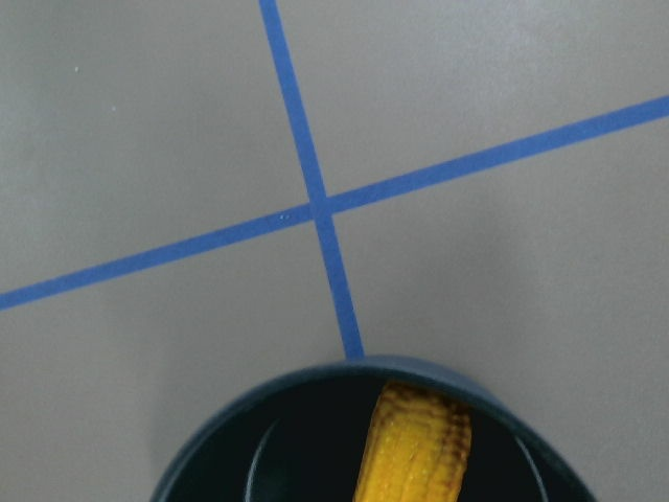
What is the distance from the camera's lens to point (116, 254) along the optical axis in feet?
0.954

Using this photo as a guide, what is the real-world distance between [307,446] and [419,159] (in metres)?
0.162

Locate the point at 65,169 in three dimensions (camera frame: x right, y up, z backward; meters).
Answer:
(-0.170, 0.050, -0.304)

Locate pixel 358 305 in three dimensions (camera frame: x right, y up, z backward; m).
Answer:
(0.012, -0.030, -0.258)

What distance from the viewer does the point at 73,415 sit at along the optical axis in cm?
28.7

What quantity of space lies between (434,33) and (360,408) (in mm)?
204

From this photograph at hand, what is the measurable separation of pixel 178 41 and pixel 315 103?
98 mm

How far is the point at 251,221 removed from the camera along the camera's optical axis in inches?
10.82

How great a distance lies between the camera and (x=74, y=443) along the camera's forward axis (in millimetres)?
285

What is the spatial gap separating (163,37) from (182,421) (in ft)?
0.758

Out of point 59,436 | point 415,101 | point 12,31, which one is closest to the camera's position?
point 415,101

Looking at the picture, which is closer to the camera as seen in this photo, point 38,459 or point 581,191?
point 581,191

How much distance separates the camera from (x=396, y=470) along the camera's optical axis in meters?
0.207

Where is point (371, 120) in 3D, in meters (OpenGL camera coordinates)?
(0.020, 0.071, -0.266)

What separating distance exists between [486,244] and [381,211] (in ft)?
0.188

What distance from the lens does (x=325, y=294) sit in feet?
0.860

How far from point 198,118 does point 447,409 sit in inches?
8.35

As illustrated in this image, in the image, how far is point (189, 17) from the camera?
0.295 meters

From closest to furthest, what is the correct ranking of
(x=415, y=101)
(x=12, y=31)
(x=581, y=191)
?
(x=581, y=191)
(x=415, y=101)
(x=12, y=31)

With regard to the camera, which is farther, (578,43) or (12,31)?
(12,31)

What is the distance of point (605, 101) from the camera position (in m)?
0.242

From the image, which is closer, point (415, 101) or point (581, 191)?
point (581, 191)

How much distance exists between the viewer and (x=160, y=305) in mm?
282
